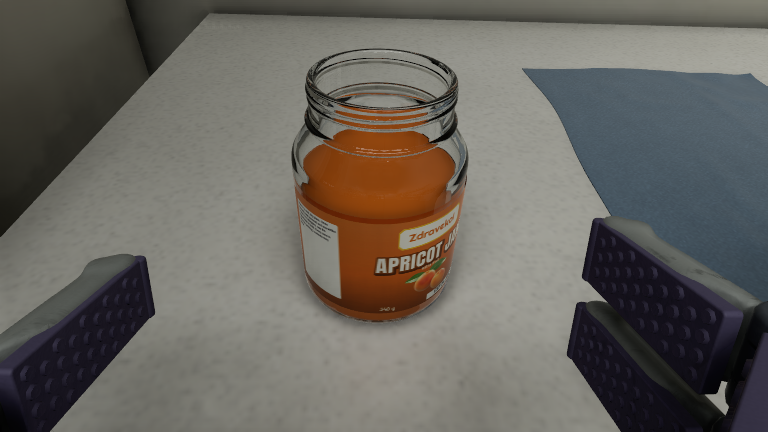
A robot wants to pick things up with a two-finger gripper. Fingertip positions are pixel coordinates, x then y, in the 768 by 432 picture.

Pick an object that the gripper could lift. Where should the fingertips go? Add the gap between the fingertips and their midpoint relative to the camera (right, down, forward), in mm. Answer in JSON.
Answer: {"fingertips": [[299, 122], [487, 191]], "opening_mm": 88, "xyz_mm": [0, -25, 180]}

